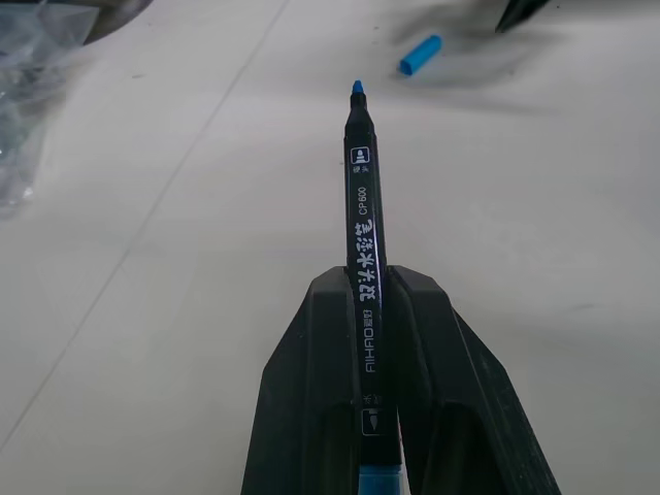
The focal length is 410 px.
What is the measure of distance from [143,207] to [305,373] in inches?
9.43

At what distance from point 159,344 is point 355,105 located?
15.7cm

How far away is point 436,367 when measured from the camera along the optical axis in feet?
0.20

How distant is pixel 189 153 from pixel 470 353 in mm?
263

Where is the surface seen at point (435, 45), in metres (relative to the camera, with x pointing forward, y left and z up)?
(0.262, -0.068, 0.132)

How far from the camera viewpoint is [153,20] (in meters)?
0.42

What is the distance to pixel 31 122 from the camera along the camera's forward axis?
34.8cm

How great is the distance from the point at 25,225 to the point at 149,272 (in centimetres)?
13.3

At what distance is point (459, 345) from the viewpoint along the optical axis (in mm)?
66

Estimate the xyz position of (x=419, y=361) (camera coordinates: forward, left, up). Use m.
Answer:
(0.065, -0.014, -0.018)

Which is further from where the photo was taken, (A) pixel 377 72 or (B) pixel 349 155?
(A) pixel 377 72

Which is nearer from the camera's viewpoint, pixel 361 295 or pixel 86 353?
pixel 361 295

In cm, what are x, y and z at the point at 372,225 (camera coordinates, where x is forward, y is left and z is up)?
(9.9, -1.0, 0.6)

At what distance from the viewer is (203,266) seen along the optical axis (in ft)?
0.74

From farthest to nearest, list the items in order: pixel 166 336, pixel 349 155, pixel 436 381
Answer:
pixel 166 336 > pixel 349 155 > pixel 436 381

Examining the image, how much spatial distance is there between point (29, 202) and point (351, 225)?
31.3cm

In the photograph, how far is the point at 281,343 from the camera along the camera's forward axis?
2.88 inches

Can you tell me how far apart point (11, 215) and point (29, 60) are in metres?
0.16

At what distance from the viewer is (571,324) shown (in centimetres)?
15.9

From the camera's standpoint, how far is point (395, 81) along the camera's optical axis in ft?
0.86

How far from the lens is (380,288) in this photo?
0.09 metres

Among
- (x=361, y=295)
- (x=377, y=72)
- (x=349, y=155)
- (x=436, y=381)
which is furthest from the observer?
(x=377, y=72)

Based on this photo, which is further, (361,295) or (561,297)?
(561,297)
